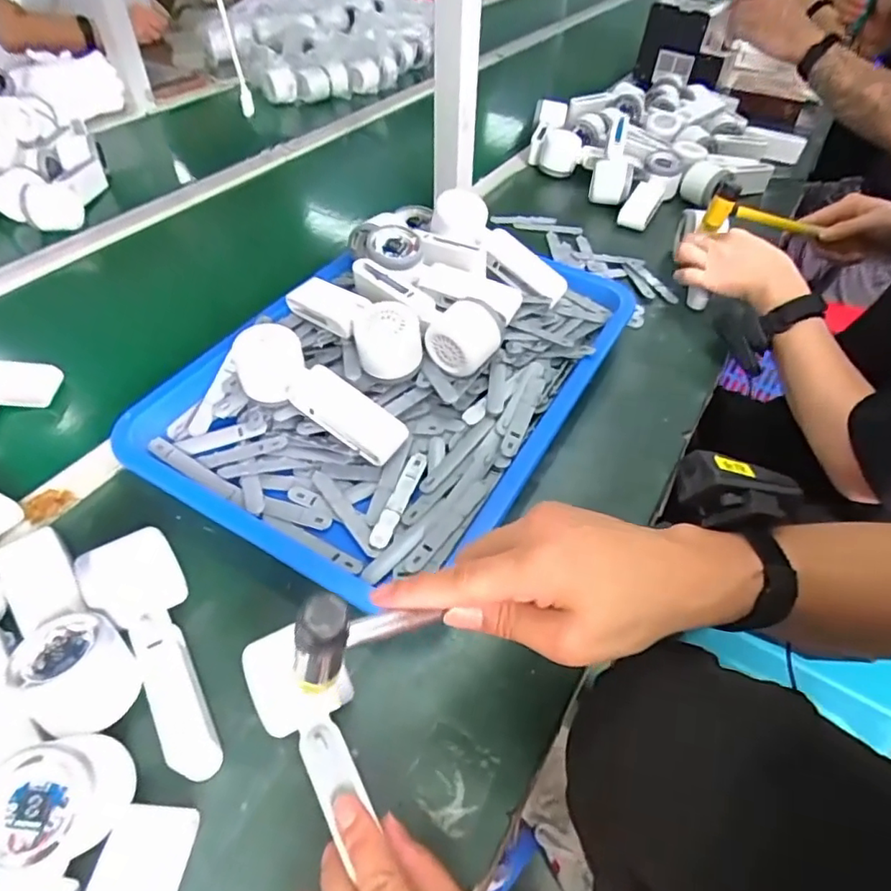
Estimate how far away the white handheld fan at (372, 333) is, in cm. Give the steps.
Edges: (307, 280), (417, 370)
True size ≈ 13.5 cm
Size in pixels = √((417 − 307)² + (370 − 280)²) = 142 px
Focal length ≈ 570 px
Depth = focal length × true size ÷ size in pixels = 570 × 13.5 ÷ 142 = 54.2 cm
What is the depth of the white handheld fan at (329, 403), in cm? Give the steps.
Edges: (237, 335), (388, 460)
True size ≈ 17.0 cm
Size in pixels = √((388 − 237)² + (460 − 335)²) = 196 px
Depth = focal length × true size ÷ size in pixels = 570 × 17.0 ÷ 196 = 49.4 cm
